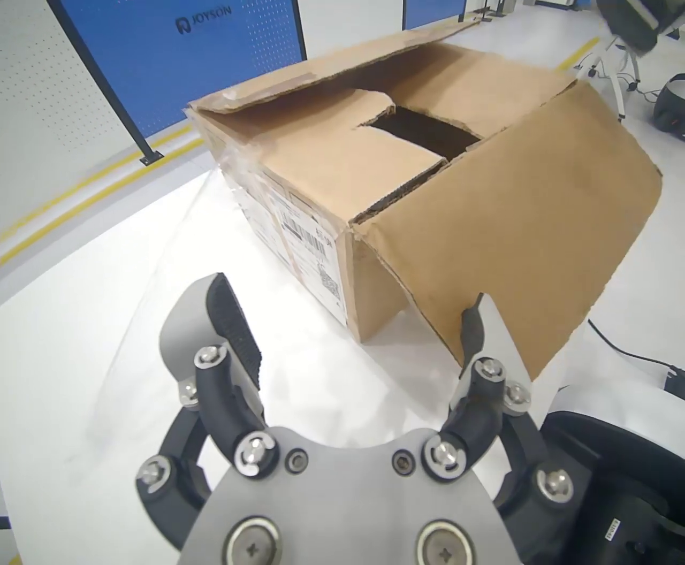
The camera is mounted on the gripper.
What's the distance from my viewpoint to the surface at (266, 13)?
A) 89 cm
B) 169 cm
B

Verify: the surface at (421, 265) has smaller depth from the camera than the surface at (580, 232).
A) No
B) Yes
B

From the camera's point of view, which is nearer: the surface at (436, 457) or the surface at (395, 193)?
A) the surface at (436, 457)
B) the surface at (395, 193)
A

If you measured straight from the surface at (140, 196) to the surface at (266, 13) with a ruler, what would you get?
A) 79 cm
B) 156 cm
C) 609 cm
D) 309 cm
B

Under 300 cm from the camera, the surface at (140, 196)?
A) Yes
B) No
A

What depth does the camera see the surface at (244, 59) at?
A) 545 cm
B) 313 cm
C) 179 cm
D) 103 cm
C

